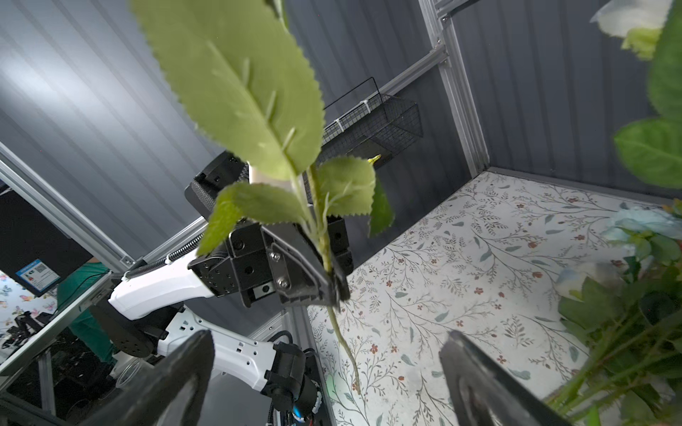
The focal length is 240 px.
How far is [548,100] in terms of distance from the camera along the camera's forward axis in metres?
0.54

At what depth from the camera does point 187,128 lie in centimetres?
58.0

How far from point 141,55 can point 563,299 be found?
2.955ft

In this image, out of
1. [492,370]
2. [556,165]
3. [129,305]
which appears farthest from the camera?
[556,165]

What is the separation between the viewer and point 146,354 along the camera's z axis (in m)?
0.39

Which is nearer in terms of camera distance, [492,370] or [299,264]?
[492,370]

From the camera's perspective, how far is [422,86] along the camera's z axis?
729 millimetres

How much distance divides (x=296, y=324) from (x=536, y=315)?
1.883ft

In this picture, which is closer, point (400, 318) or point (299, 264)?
point (299, 264)

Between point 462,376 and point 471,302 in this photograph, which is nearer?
point 462,376

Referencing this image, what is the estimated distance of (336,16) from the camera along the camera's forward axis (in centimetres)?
61.9

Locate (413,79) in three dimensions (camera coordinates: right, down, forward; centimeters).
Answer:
(24.2, -34.9, 69.1)

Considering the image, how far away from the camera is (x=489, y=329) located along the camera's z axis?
1.438ft

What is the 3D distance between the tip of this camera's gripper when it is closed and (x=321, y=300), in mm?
45

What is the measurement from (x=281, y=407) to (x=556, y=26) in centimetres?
83.8

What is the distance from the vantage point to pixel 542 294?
434 mm

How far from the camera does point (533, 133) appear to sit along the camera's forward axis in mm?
618

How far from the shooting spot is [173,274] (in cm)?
30.7

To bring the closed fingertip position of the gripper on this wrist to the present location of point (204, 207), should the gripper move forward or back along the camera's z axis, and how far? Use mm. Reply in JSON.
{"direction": "forward", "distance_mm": 151}

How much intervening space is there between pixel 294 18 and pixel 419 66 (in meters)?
0.36

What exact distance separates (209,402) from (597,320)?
2.813 feet

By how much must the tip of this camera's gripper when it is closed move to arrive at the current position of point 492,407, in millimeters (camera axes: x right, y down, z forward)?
(48, 5, -23)

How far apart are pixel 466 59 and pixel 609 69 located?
326 millimetres

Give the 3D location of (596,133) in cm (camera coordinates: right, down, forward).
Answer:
(55.1, -14.5, 49.3)

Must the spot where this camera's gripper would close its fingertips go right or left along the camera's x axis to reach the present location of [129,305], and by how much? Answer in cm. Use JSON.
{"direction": "left", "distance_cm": 29.7}

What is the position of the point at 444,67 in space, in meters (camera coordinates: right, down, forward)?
(0.345, -0.399, 0.724)

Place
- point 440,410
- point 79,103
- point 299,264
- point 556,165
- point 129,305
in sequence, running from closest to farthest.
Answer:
point 299,264 < point 129,305 < point 440,410 < point 79,103 < point 556,165
